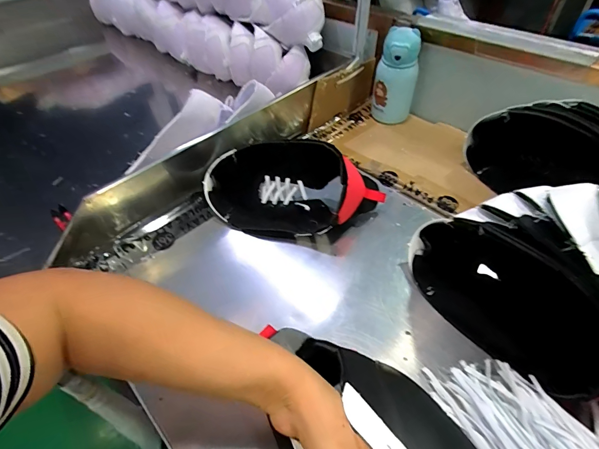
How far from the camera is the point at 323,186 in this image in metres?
0.604

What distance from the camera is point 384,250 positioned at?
527 millimetres

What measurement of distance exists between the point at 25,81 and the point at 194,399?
6.185ft

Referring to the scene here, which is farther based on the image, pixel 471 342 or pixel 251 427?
pixel 471 342

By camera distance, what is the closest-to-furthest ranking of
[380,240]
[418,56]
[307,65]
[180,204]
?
[380,240] < [180,204] < [418,56] < [307,65]

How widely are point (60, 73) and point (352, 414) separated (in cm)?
190.2

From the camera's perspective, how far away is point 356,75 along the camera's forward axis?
0.755 metres

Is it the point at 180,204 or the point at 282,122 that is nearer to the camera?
the point at 180,204

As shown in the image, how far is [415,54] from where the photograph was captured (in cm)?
64.5

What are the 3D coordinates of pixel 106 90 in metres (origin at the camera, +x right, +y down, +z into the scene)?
(-0.929, -0.645, 1.676)

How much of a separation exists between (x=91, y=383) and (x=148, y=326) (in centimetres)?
56.5

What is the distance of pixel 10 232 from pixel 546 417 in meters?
0.778

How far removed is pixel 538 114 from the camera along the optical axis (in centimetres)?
50.5

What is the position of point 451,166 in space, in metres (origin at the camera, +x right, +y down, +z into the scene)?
(0.285, -0.109, 0.648)

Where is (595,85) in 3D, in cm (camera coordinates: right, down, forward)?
(47.1, -22.1, 54.7)

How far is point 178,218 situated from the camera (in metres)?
0.578

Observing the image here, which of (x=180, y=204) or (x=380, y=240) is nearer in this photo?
(x=380, y=240)

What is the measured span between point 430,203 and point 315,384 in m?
0.409

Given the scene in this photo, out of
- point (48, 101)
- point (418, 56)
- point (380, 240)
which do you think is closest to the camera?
point (380, 240)

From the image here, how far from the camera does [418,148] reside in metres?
0.688

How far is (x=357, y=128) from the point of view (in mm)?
748

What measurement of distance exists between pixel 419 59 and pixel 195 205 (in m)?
0.518

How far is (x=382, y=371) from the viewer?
32.4 cm
